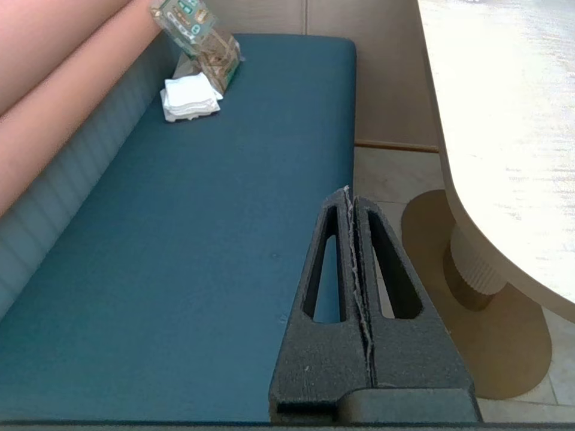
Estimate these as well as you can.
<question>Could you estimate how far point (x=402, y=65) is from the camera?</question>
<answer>I'd say 1.42 m.</answer>
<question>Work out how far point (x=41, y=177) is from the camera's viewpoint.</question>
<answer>It's 0.69 m away.</answer>
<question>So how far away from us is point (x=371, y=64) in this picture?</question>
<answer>It's 1.45 m away.</answer>
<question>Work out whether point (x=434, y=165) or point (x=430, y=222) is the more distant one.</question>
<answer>Point (x=434, y=165) lies farther out.</answer>
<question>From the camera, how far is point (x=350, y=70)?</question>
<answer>Point (x=350, y=70) sits about 1.19 m away.</answer>
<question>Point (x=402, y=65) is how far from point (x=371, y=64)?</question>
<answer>approx 0.12 m</answer>
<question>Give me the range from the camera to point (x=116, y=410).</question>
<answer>Looks like 0.52 m.</answer>
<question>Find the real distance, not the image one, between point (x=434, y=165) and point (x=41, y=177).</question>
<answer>About 1.36 m, straight-line.</answer>
